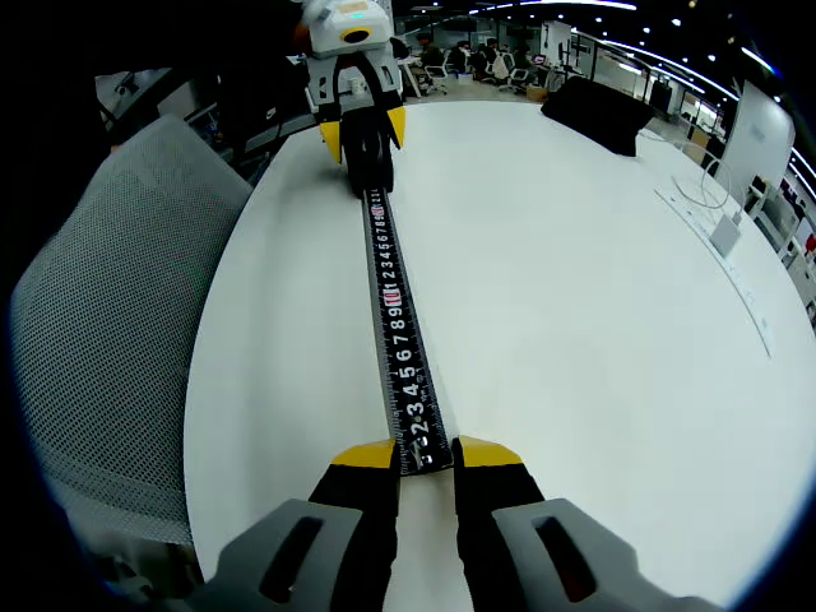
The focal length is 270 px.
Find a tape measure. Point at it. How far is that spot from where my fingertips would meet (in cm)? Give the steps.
Where the fingertips would meet: pixel (427, 436), depth ~ 12.5 cm
Tape measure: pixel (415, 417), depth ~ 12.5 cm
Forward = object depth - fingertip depth = 12.5 - 12.5 = 0.0 cm
Right of the fingertips ~ -0.6 cm
Down from the fingertips ~ -1.1 cm
Straight-line distance = sqrt(forward**2 + right**2 + down**2) = sqrt(0.0**2 + (-0.6)**2 + (-1.1)**2) = 1.3 cm
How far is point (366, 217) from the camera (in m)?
0.221
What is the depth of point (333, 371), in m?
0.153
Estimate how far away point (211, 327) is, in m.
0.180
